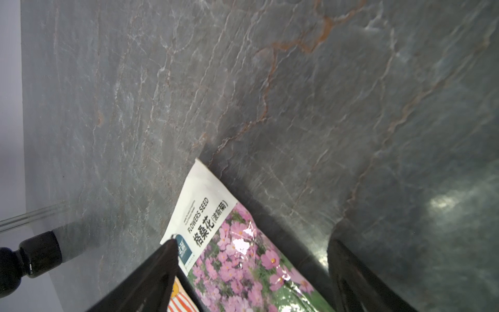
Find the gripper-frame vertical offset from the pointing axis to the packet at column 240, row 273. Down: 0.037 m.
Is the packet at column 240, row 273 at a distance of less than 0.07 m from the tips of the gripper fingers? Yes.
